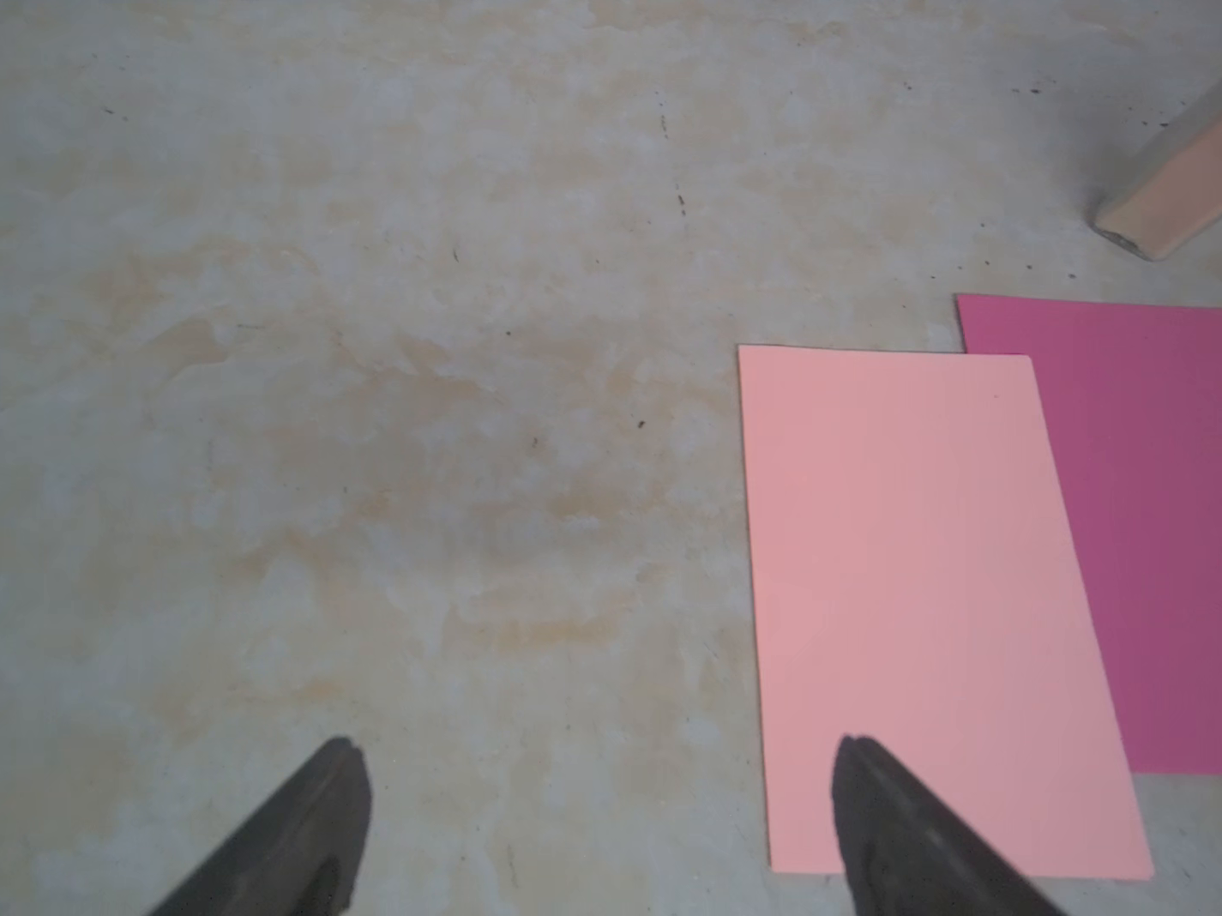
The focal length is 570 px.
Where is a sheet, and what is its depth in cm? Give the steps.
Position in the image: (922, 617)
Endpoints: (756, 625), (1085, 602)
Size in pixels = √((1085 − 756)² + (625 − 602)²) = 330 px
True size ≈ 14.5 cm
Depth = focal length × true size ÷ size in pixels = 570 × 14.5 ÷ 330 = 25.0 cm
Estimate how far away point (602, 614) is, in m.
0.239
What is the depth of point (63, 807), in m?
0.210
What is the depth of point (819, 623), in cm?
24.2
